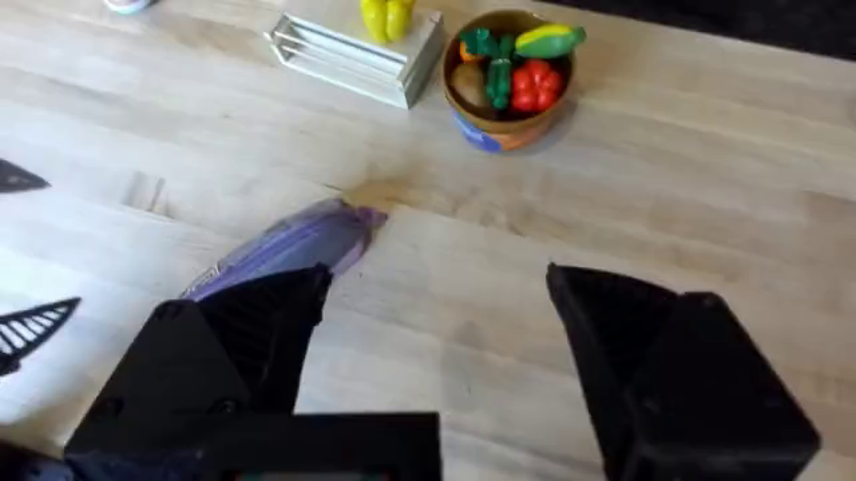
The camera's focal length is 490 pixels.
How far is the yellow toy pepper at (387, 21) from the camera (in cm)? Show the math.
Physical size ~ 4.8 cm
Opposite edges: (365, 21), (409, 21)
Apparent size = 409 - 365 = 44 px
Depth = focal length * physical size / apparent size = 490 * 4.8 / 44 = 53.5 cm
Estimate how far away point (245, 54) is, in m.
0.65
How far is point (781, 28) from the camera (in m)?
1.60
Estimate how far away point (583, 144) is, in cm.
58.1
